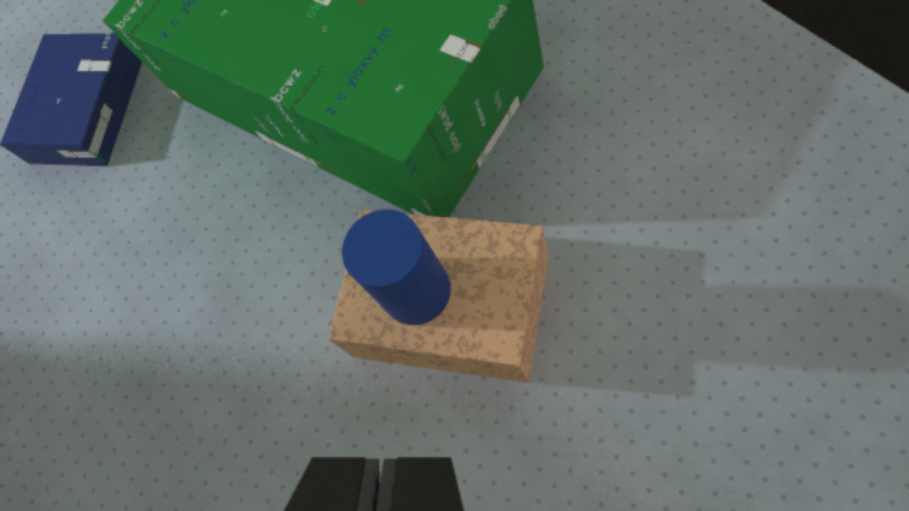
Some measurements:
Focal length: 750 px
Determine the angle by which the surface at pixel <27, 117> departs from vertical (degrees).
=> 90 deg
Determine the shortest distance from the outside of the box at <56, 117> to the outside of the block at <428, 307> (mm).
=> 195 millimetres
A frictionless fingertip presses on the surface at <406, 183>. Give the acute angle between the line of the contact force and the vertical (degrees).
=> 90 deg
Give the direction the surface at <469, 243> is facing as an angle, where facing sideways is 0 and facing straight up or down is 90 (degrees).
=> 90 deg
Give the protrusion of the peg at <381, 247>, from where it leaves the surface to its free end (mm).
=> 57 millimetres
